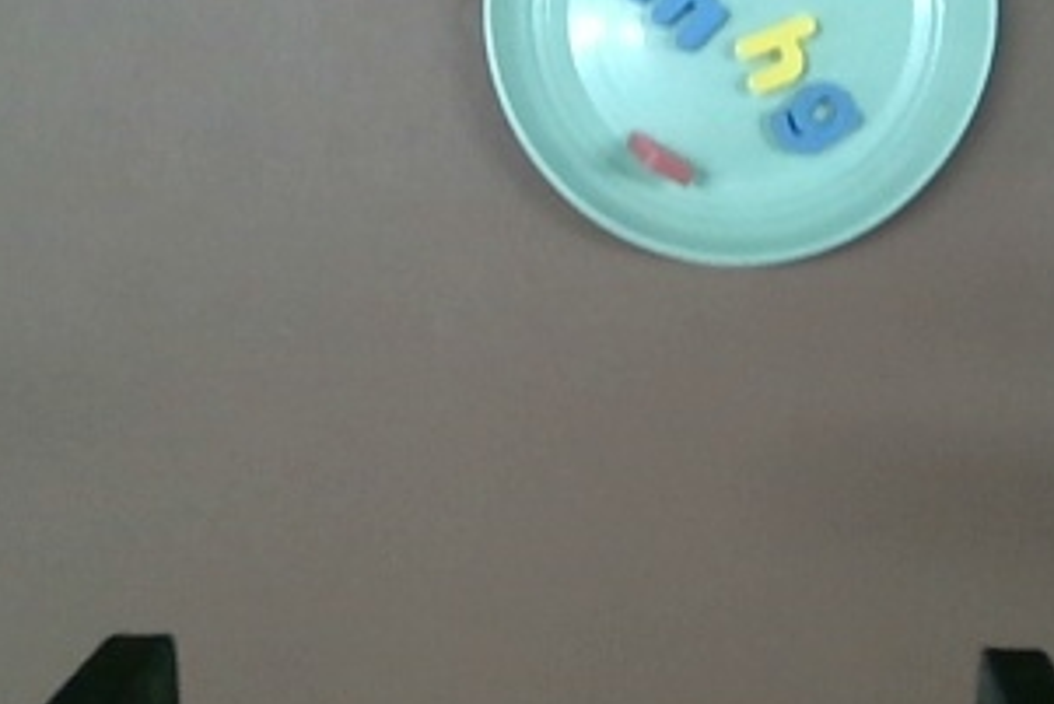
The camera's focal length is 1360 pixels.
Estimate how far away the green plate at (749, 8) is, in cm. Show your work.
True size ~ 20.0 cm
Edge pixels: (484, 8), (996, 8)
Size in the image = 996 - 484 = 512 px
Distance from the camera = focal length * true size / size in the image = 1360 * 20.0 / 512 = 53.1 cm
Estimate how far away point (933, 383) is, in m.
0.558
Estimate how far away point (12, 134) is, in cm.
57.0
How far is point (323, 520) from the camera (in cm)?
57.2
